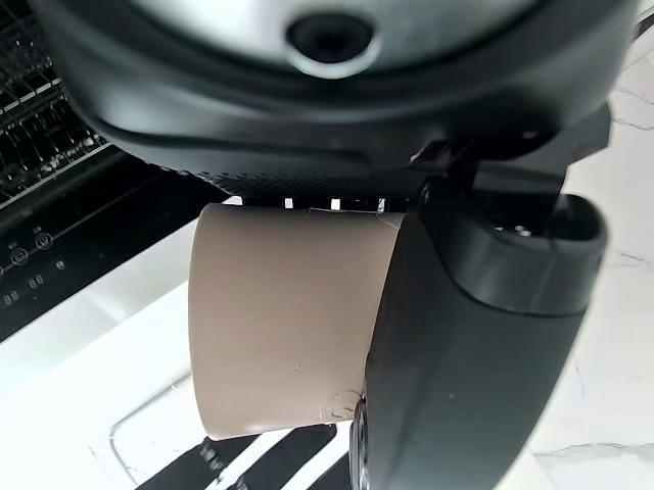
Prompt: From the camera, how far is the spot at pixel (237, 282), in centimeters? Leave out the unit.
Response: 9.8

Prompt: Estimate the distance from the camera to the spot at pixel (552, 162). Measure in centimeters. Leave out the unit.
Response: 5.4

Prompt: The spot at pixel (373, 325): less than 4 centimetres from camera? Return a boolean.
Response: false

Prompt: how much farther is the spot at pixel (215, 411) compared to the spot at pixel (495, 444)
Measure in centimeters. Leave out the unit.
Response: 3.7

